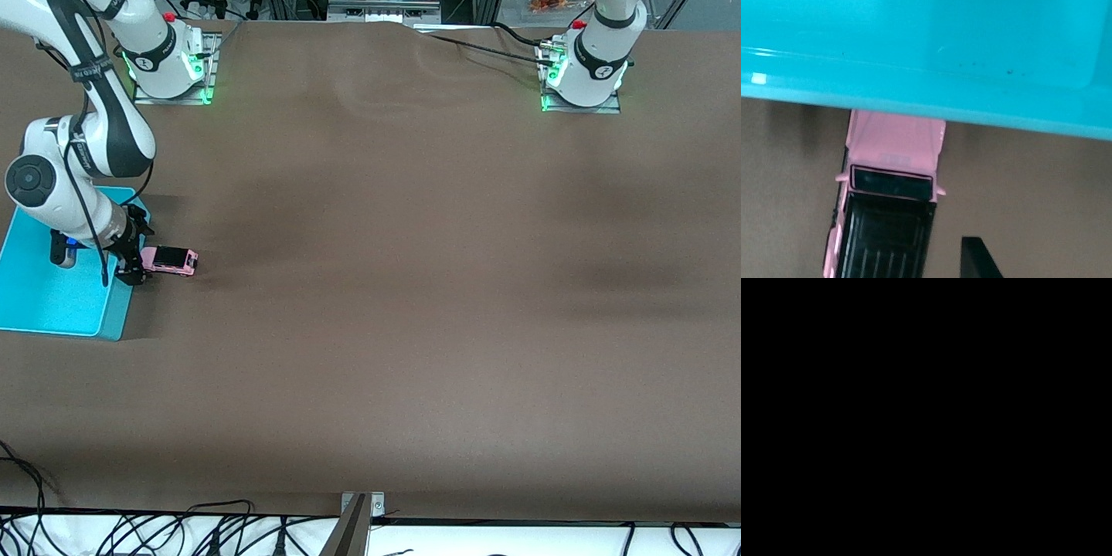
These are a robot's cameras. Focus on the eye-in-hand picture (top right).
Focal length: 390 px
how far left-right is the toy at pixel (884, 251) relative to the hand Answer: Close to 0.6 inches to the right.
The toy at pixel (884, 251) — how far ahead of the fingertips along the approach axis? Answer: 0.4 inches or so.
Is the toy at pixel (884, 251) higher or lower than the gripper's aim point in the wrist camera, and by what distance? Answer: Around 0.4 inches down, I think.
